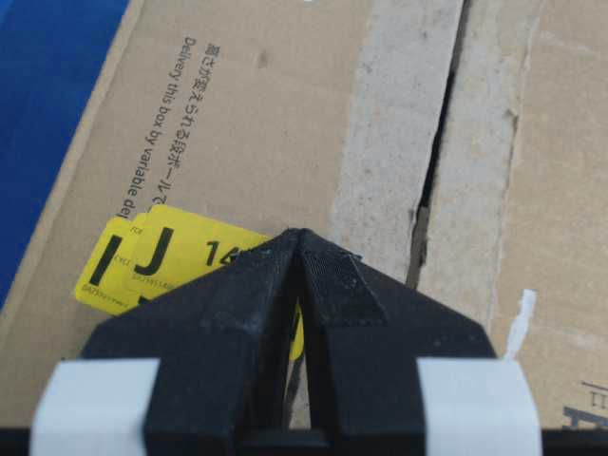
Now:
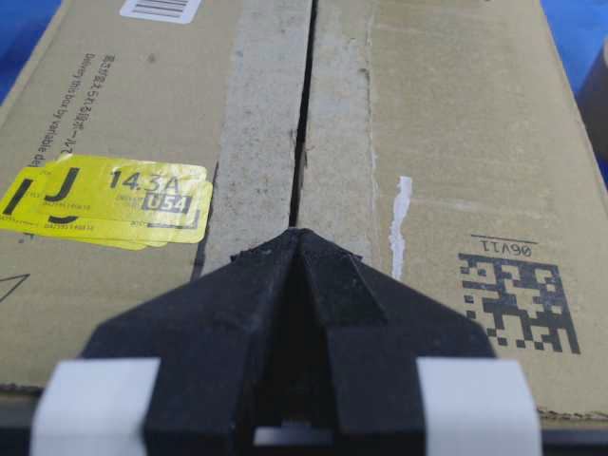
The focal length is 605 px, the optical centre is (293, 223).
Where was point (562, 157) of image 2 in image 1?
out of view
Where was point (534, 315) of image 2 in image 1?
out of view
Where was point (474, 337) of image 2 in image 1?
on the gripper
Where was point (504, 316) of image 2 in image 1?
out of view
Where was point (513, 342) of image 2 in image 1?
out of view
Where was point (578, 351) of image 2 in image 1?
out of view
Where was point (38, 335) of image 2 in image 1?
out of view
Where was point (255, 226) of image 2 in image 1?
hidden
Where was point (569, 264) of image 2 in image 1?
out of view
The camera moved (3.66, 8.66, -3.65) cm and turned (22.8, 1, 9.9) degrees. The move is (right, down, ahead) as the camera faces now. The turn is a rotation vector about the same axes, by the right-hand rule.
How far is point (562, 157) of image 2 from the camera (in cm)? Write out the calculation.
In image 1: out of view, so can't triangulate
Depth ≈ 18.6 cm
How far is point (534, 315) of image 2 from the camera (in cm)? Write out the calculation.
In image 1: out of view, so can't triangulate
Depth ≈ 16.2 cm
